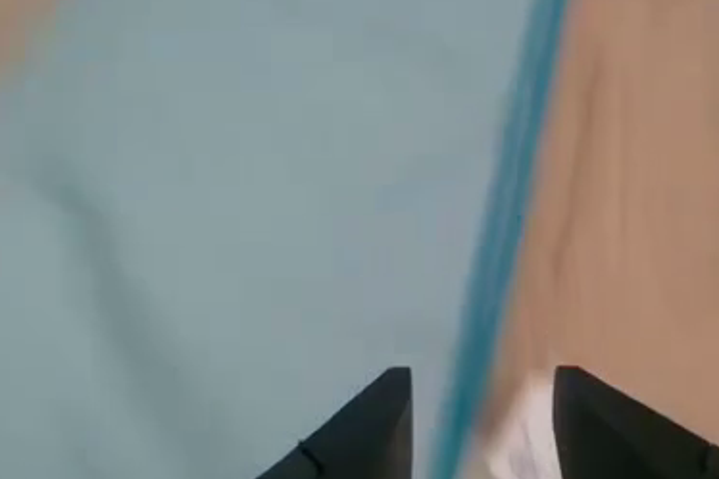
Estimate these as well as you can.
The light blue towel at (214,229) on the left side of the tool? yes
From the tips of the fingers, how far forward along the approach axis is the light blue towel (centimetres)? ~9.1 centimeters
in gripper frame, up/down to the light blue towel (centimetres)? up by 0.7 centimeters
